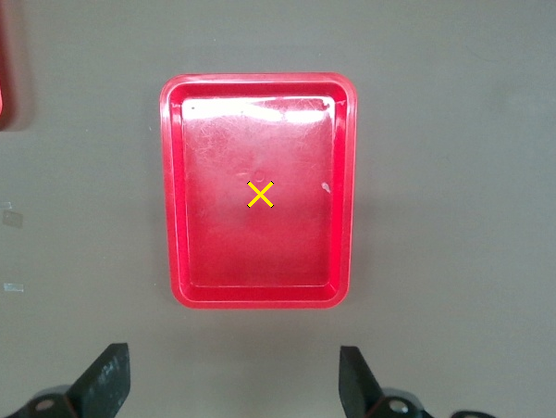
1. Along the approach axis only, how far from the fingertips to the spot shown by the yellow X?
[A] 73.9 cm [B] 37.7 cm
[B] 37.7 cm
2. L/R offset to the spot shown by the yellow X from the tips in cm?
1.1 cm right
